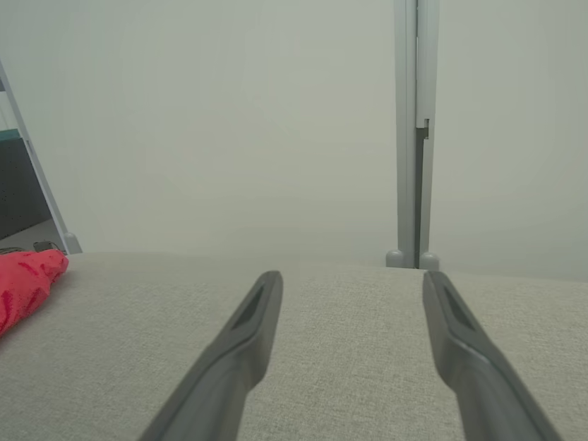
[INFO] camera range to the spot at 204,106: 0.774 m
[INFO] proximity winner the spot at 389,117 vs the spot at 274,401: the spot at 274,401
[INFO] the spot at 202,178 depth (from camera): 0.842 m
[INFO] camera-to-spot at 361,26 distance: 0.597 m
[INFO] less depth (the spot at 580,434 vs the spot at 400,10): the spot at 580,434
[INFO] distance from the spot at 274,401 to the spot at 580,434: 0.182 m
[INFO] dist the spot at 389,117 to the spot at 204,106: 0.386 m
